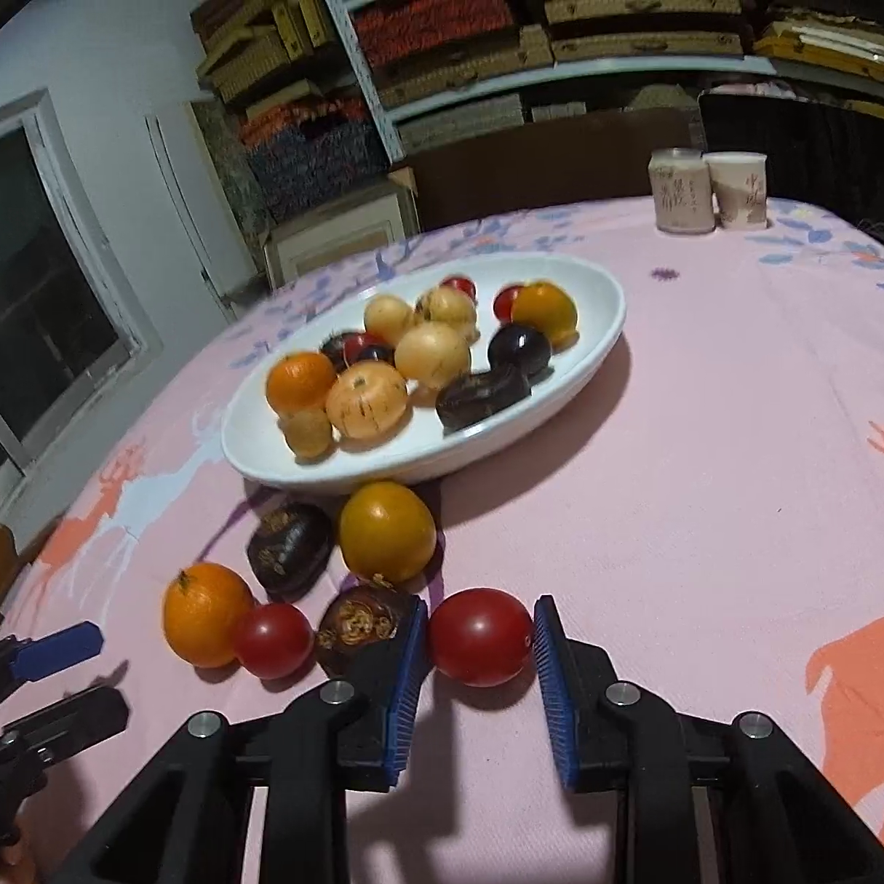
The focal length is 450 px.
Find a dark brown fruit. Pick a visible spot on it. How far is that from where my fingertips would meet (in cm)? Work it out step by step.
Where the fingertips would meet: pixel (485, 619), depth ≈ 12.9 cm
Dark brown fruit: pixel (480, 395), depth ≈ 18.9 cm
Ahead = object depth - fingertip depth = 18.9 - 12.9 = 6.0 cm
Right of the fingertips ≈ -0.2 cm
Down from the fingertips ≈ -8.0 cm
Straight-line distance = sqrt(ahead^2 + right^2 + down^2) = sqrt(6.0^2 + (-0.2)^2 + (-8.0)^2) = 10.0 cm
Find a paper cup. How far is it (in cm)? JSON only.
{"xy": [735, 172], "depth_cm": 30.5}
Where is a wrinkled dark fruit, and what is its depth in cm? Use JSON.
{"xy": [290, 546], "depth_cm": 17.7}
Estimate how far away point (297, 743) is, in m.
0.062
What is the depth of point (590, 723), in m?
0.072
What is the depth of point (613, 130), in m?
0.877
